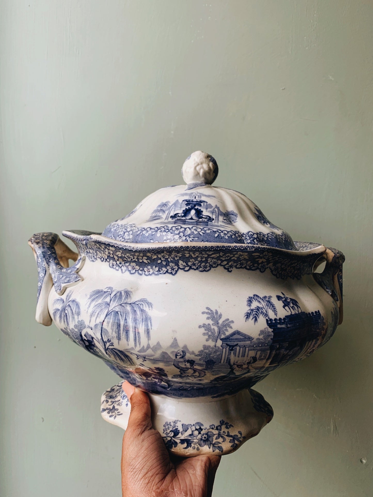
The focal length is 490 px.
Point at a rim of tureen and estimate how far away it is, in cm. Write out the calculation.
Position in the image: (191, 245)
Edge pixels: (62, 233), (326, 249)
Apparent span = sqrt((326 - 62)^2 + (249 - 233)^2) = 264 px
Physical span: about 26.4 cm
Depth = focal length * physical span / apparent span = 490 * 26.4 / 264 = 49.0 cm
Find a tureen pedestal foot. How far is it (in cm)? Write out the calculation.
Position in the image: (196, 420)
Edge pixels: (101, 413), (265, 425)
Apparent span = sqrt((265 - 101)^2 + (425 - 413)^2) = 164 px
Physical span: about 19.4 cm
Depth = focal length * physical span / apparent span = 490 * 19.4 / 164 = 58.0 cm
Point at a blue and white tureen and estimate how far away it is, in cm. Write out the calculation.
Position in the image: (190, 305)
Edge pixels: (39, 266), (327, 340)
Apparent span = sqrt((327 - 39)^2 + (340 - 266)^2) = 297 px
Physical span: about 31.7 cm
Depth = focal length * physical span / apparent span = 490 * 31.7 / 297 = 52.3 cm
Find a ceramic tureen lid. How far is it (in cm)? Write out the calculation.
Position in the image: (199, 213)
Edge pixels: (111, 223), (288, 234)
Apparent span = sqrt((288 - 111)^2 + (234 - 223)^2) = 177 px
Physical span: about 20.4 cm
Depth = focal length * physical span / apparent span = 490 * 20.4 / 177 = 56.5 cm
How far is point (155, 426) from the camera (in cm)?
58.4
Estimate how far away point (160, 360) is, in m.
0.491
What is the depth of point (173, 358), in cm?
48.7
